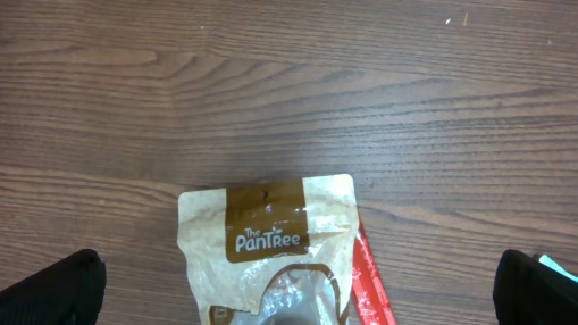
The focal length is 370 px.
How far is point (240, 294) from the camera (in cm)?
30.9
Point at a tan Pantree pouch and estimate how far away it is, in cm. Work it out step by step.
Location: (266, 235)
Edges: (186, 259), (351, 259)
Size in the image = 351 - 186 = 165 px
Actual size ~ 14.2 cm
Distance = focal length * actual size / size in the image = 370 * 14.2 / 165 = 31.8 cm
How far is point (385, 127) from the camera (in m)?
0.339
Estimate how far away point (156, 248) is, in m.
0.334
